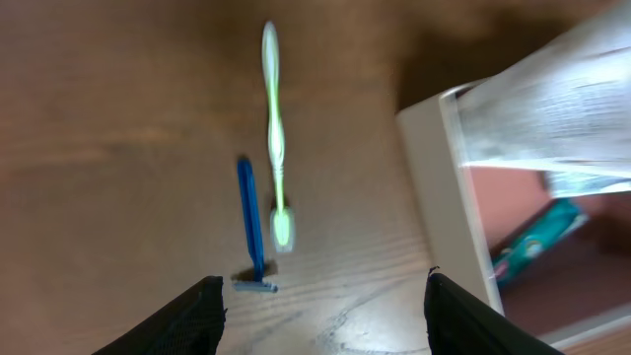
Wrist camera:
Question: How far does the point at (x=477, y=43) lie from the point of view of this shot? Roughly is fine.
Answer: 304 millimeters or so.

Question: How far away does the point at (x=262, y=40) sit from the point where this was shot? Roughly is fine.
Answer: It's roughly 281 millimeters from the lens.

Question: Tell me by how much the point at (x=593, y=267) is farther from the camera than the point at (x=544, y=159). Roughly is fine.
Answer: About 145 millimeters.

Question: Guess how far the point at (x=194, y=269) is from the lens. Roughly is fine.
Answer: Looks like 283 millimeters.

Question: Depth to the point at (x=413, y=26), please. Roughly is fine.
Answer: I'd estimate 296 millimeters.

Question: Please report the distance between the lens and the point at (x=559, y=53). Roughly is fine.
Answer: Roughly 141 millimeters from the viewpoint.

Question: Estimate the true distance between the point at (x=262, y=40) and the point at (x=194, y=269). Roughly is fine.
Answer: I'd say 211 millimeters.

